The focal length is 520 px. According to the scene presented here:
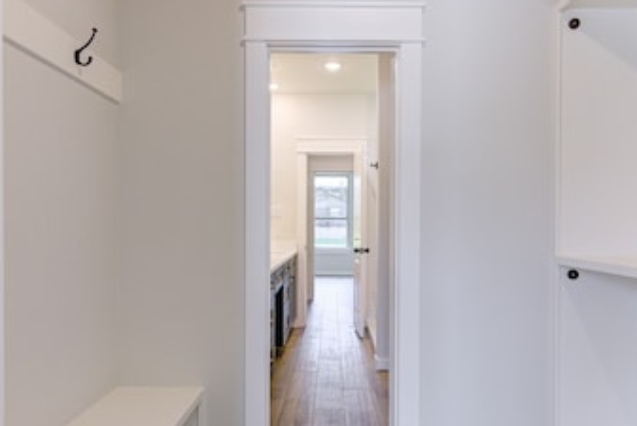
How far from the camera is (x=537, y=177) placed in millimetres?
2201

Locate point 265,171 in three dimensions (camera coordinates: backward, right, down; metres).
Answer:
(-2.21, -0.22, -0.17)

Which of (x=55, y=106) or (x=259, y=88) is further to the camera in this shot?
(x=259, y=88)

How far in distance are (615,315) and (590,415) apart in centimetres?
42

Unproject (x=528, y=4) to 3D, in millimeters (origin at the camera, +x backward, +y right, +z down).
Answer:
(-2212, 888, -874)

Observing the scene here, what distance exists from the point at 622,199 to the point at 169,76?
1.94m

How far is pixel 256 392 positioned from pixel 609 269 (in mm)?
1434

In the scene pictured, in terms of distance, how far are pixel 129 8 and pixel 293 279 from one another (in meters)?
3.79

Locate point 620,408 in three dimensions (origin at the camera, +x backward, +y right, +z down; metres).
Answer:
(-2.10, 1.24, 0.80)

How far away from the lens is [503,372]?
2198 millimetres

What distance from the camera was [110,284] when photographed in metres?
2.18

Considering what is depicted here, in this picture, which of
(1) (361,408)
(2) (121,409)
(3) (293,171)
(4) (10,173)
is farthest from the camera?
(3) (293,171)

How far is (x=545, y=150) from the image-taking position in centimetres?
220

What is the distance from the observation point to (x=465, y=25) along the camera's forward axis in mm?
2218

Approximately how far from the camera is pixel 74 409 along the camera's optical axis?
185 centimetres

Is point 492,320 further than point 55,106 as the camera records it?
Yes

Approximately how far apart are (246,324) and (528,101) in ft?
4.97

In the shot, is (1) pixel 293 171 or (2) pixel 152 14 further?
(1) pixel 293 171

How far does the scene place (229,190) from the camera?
2.22m

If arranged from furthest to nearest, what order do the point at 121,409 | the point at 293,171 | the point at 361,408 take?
the point at 293,171
the point at 361,408
the point at 121,409

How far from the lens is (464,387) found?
2.20 metres

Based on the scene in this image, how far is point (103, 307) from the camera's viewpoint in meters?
2.09

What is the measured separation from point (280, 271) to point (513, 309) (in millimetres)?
2397
